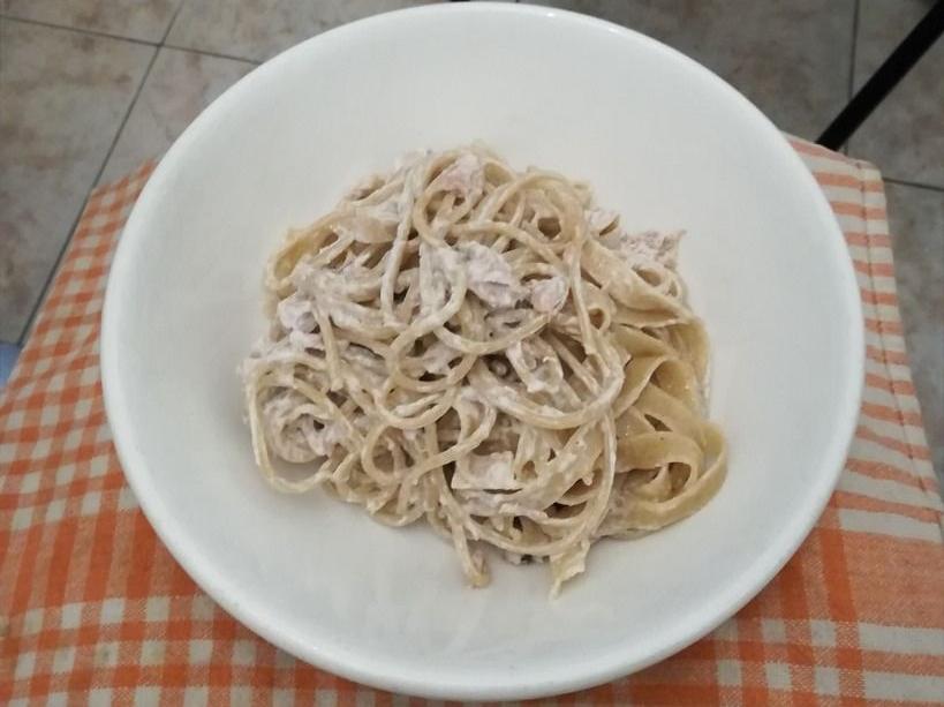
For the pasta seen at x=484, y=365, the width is 14.0 cm.
